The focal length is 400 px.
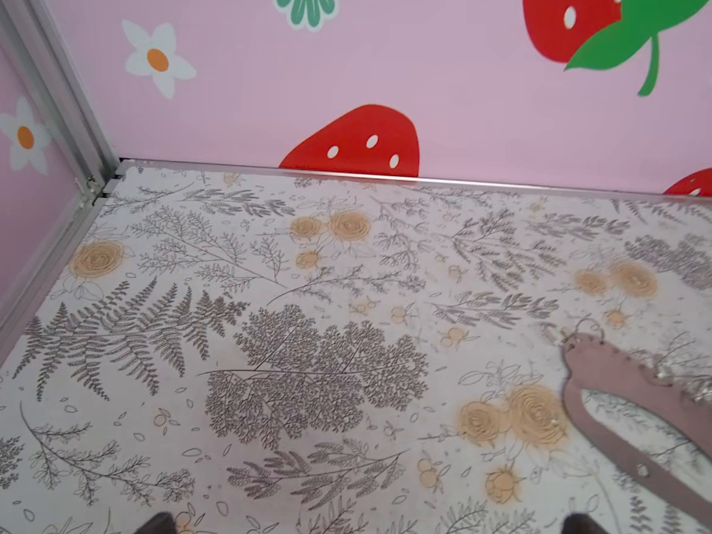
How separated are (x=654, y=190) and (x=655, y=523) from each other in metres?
0.370

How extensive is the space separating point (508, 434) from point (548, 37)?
0.324 metres

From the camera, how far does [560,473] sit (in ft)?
0.787

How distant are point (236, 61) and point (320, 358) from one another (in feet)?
0.906

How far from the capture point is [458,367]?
0.946 ft

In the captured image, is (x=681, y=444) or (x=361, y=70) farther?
(x=361, y=70)

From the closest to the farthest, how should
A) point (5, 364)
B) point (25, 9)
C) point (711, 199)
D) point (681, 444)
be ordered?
point (681, 444)
point (5, 364)
point (25, 9)
point (711, 199)

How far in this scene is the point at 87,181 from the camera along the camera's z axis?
0.451 meters

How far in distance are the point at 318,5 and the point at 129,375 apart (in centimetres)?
31.7

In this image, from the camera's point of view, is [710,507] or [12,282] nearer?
[710,507]

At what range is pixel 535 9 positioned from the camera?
14.10 inches

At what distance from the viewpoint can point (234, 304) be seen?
1.061 ft

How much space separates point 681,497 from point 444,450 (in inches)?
5.86

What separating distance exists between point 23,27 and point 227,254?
0.778 feet

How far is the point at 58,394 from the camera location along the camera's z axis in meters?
0.271

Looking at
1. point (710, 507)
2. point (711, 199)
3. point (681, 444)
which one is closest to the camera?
point (710, 507)

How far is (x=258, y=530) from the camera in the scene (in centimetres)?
21.9

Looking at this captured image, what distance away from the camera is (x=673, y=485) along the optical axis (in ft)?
0.769

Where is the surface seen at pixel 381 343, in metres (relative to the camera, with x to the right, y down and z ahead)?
(0.019, 0.056, 0.301)

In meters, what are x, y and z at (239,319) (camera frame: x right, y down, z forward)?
(-0.090, 0.040, 0.314)

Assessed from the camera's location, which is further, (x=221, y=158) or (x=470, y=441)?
(x=221, y=158)

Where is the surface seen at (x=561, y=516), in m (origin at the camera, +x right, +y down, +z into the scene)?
(0.123, 0.140, 0.223)

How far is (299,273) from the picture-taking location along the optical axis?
34.5 centimetres
